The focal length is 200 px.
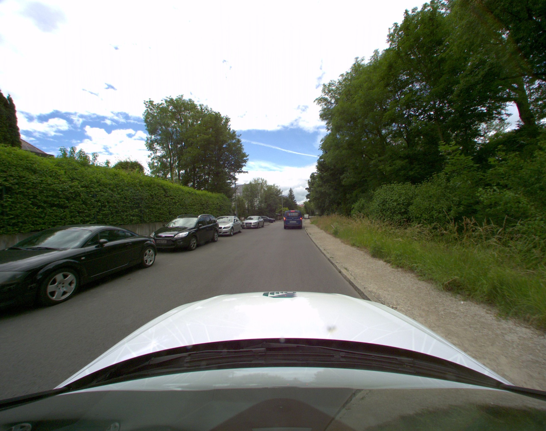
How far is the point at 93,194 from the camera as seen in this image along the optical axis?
309 inches

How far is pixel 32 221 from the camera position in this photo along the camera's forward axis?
19.6ft

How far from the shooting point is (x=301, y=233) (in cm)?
1605

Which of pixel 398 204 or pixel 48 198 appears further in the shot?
pixel 398 204

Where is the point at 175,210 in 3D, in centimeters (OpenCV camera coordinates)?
(-668, -27, 1349)

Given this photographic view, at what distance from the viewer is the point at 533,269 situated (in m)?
3.24

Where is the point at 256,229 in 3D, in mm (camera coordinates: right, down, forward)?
(-2064, 1530, 20328)

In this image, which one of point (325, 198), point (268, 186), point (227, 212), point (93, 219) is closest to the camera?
point (93, 219)

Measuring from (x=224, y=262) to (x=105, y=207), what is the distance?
629 cm

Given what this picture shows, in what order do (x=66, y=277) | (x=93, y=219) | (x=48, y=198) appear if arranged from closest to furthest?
(x=66, y=277), (x=48, y=198), (x=93, y=219)

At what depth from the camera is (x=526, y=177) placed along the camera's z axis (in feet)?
13.2

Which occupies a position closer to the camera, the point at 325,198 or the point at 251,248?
the point at 251,248

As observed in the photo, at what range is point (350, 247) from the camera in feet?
27.7

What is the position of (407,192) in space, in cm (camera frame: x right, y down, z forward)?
(547, -90, 852)

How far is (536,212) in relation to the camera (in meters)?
3.88

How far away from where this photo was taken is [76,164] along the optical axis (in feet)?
26.0

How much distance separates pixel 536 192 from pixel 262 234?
12.8 m

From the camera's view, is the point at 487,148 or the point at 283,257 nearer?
the point at 283,257

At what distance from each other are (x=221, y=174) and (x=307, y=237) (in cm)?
1527

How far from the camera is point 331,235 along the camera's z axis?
1279cm

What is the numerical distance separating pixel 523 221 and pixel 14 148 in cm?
1280

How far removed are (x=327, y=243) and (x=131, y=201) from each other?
971 centimetres

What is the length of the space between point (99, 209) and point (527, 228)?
41.4 feet
